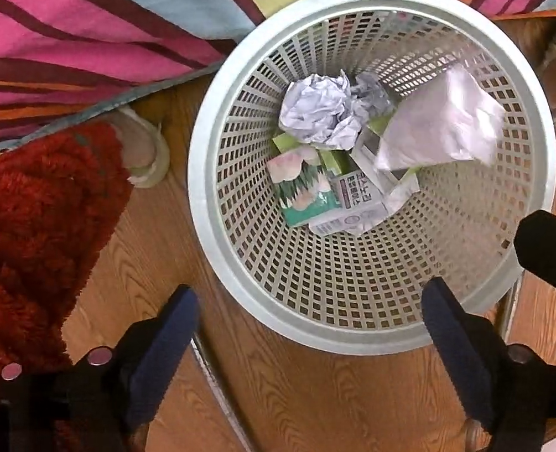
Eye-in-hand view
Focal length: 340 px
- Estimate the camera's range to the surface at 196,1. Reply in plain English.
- Depth: 12.0 cm.
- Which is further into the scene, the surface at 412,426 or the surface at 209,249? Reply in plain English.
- It would be the surface at 412,426.
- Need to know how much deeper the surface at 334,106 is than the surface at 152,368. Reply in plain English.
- The surface at 334,106 is farther by 19.9 cm.
